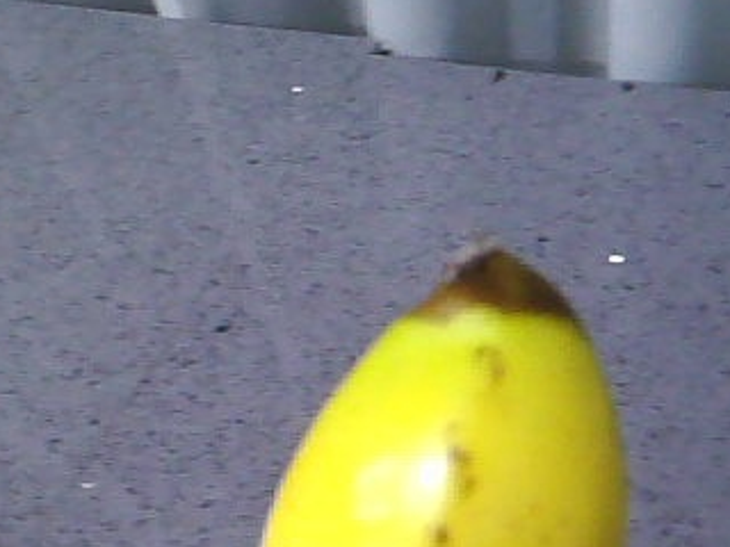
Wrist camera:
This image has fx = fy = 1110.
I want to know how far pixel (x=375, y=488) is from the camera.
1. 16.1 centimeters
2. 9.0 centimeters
2
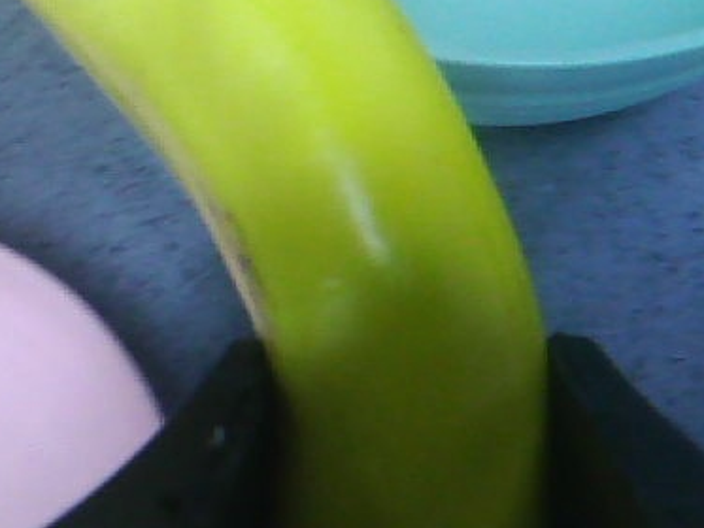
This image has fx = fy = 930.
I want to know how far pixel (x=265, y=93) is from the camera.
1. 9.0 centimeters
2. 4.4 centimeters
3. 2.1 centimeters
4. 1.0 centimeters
1
